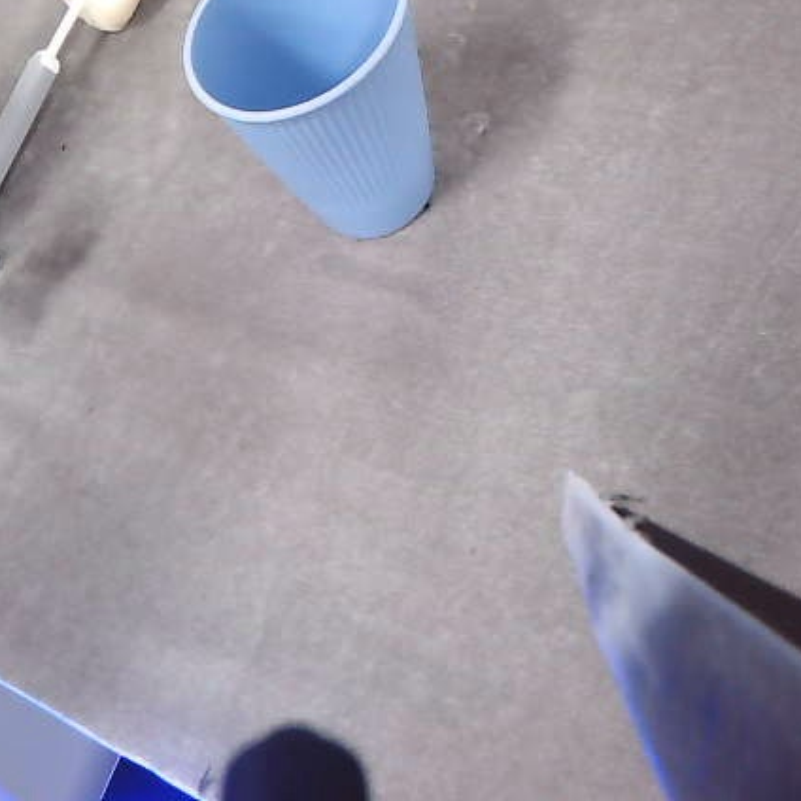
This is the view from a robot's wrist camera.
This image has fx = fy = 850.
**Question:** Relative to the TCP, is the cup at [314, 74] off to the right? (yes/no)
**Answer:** Yes.

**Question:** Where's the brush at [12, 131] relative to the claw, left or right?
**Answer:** left

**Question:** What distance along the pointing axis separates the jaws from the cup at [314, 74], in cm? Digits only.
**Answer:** 26.7

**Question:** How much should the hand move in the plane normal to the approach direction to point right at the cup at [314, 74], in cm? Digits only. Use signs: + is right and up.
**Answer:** 1.5, 4.8

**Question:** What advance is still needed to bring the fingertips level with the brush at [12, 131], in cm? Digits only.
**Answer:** 37.5

